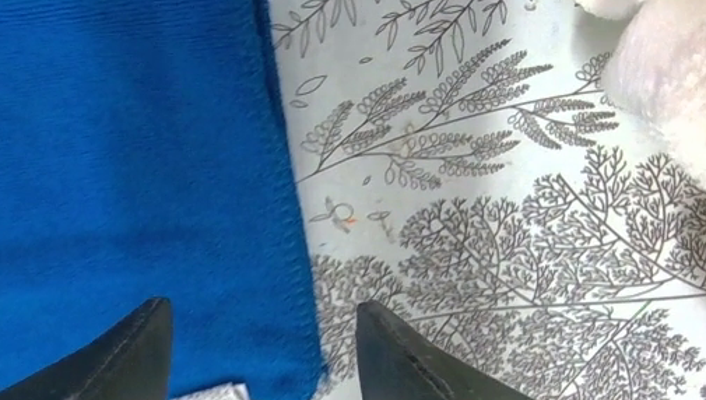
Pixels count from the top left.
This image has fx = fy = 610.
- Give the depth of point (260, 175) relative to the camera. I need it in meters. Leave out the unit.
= 0.179
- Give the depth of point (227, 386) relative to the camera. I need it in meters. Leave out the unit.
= 0.207
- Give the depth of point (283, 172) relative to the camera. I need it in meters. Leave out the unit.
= 0.180
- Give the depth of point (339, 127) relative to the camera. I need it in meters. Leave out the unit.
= 0.177
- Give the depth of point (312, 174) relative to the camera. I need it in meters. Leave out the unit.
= 0.182
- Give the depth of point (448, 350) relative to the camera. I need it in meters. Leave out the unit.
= 0.207
